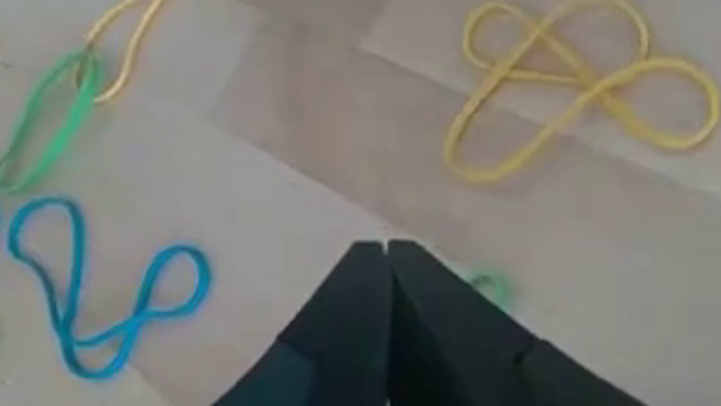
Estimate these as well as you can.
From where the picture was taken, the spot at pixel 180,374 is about 0.270 m away.
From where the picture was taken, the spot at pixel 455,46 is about 0.250 m away.
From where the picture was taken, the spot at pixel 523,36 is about 0.241 m away.
